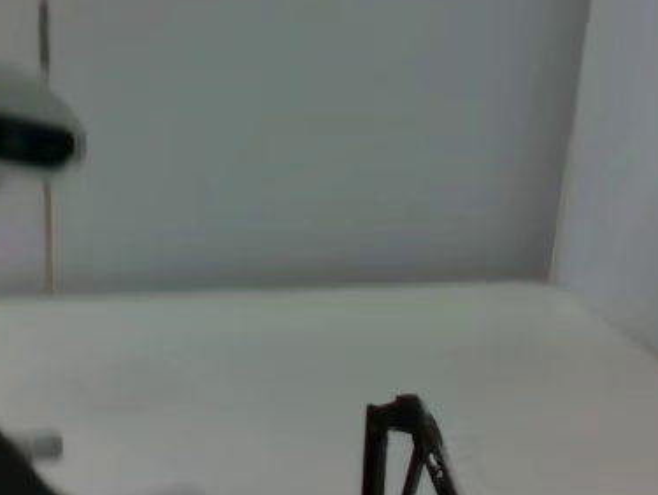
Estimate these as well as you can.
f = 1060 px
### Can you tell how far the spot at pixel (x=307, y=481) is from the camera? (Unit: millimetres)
Approximately 516mm.

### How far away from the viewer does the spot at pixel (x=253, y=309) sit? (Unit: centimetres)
Roughly 70.2cm from the viewpoint.

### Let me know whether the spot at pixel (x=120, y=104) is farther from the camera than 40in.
No

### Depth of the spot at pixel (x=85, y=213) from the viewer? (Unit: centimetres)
Somewhere near 68.1cm.

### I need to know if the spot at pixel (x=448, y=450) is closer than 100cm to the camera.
Yes

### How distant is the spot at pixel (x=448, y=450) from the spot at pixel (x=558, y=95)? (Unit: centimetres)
~31.3cm

